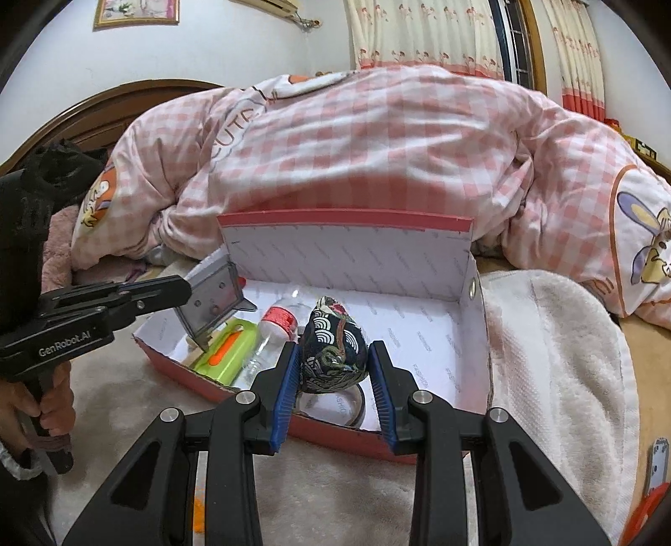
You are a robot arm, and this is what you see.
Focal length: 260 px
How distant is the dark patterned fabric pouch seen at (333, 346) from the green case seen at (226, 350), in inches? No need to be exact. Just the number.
5

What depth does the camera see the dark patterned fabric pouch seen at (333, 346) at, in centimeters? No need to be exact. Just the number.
10

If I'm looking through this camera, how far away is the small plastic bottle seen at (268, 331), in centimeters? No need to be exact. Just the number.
21

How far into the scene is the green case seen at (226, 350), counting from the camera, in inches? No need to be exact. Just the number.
8

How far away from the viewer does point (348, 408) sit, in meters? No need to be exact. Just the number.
0.17

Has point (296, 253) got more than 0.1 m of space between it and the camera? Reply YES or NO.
YES

